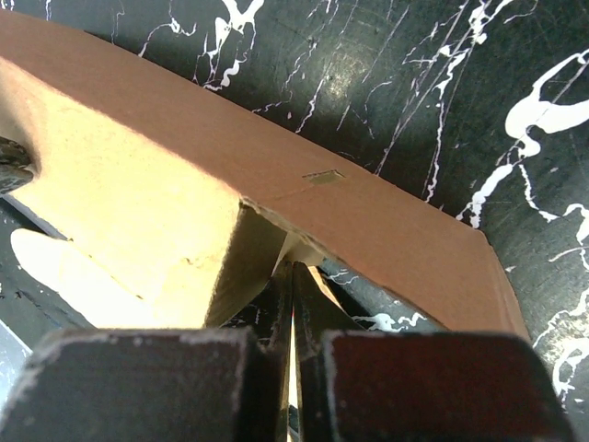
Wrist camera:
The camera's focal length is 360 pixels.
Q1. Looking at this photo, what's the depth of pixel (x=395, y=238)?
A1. 0.086 m.

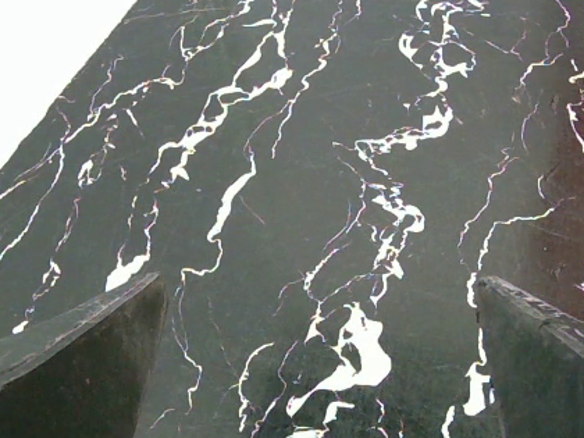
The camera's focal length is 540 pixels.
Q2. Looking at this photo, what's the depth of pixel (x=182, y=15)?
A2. 0.407 m.

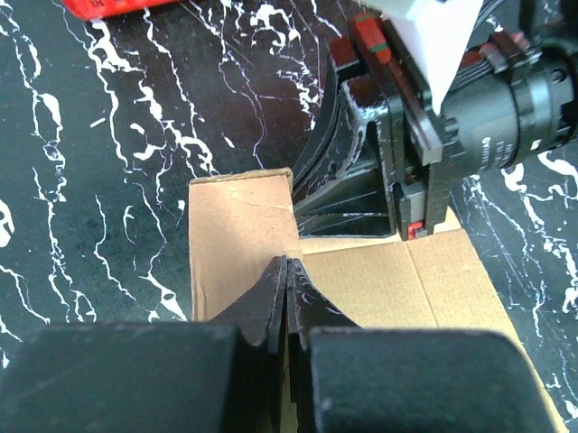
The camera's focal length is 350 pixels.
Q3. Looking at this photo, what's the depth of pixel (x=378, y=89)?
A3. 0.131 m.

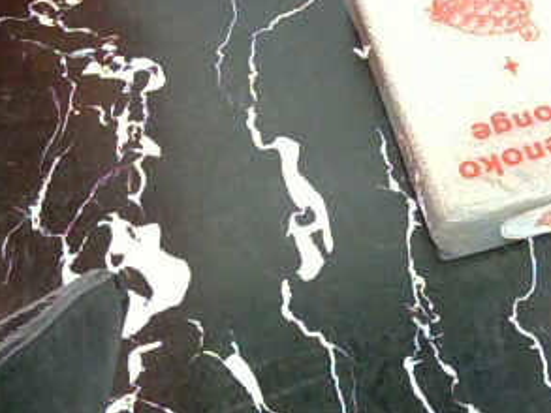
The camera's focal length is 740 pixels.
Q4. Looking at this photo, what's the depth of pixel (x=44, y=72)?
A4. 0.277 m.

